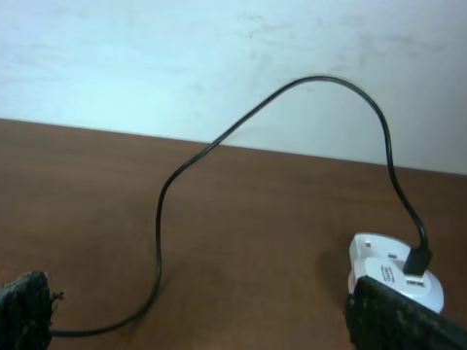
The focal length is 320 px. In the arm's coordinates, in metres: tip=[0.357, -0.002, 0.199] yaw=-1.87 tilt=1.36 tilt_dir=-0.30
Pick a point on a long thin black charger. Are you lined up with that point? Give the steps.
Long thin black charger: at (418, 258)
Where the gripper would land, going straight down: below the image
Gap right in the image: about 0.181 m
Gap up in the image: about 0.115 m
Image right, in the arm's axes = (cos(yaw), sin(yaw)) = (cos(-1.87), sin(-1.87)) = (-0.295, -0.956)
Image up, in the arm's axes = (-sin(yaw), cos(yaw)) = (0.956, -0.295)
Move = gap right * image right + gap up * image up = 0.181 * (-0.295, -0.956) + 0.115 * (0.956, -0.295) = (0.057, -0.207) m
Target = tip + move = (0.357, -0.002) + (0.057, -0.207) = (0.414, -0.209) m
Distance to move = sqrt(0.057^2 + (-0.207)^2) = 0.215 m
Lined up (within 0.02 m)? 0.215 >= 0.02, so no
